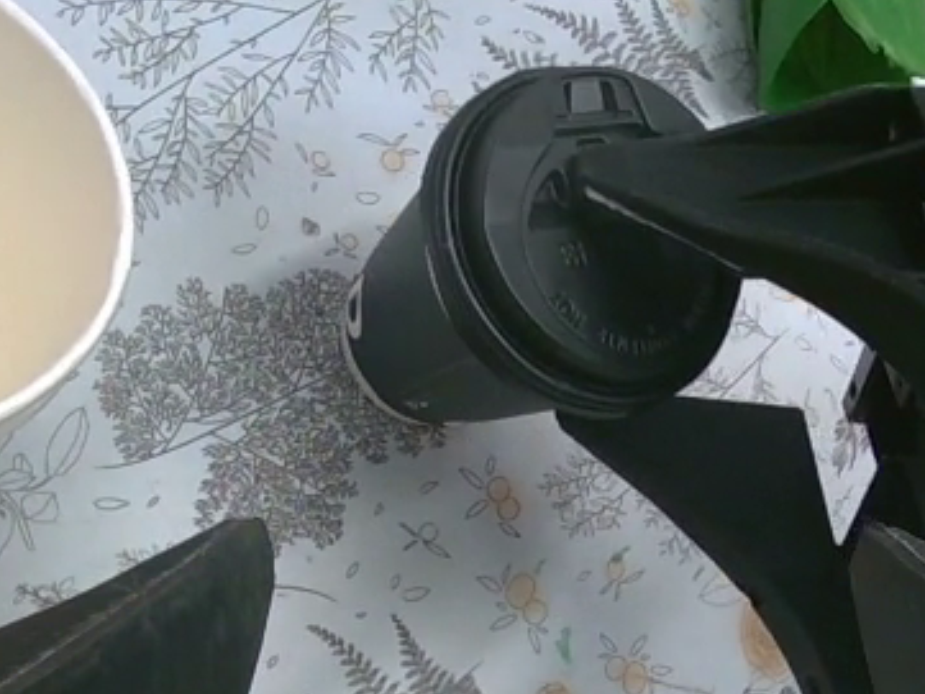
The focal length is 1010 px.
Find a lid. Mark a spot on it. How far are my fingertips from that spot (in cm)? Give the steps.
Where the fingertips would meet: at (562, 548), depth ≈ 14.9 cm
Lid: at (605, 300), depth ≈ 24.2 cm
Ahead = object depth − fingertip depth = 24.2 − 14.9 = 9.3 cm
Right of the fingertips ≈ 1.0 cm
Down from the fingertips ≈ -4.8 cm
Total distance = √(ahead² + right² + down²) = √(9.3² + 1.0² + (-4.8)²) = 10.5 cm
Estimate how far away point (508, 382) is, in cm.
24.4
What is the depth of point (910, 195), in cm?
22.0
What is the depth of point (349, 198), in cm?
33.7
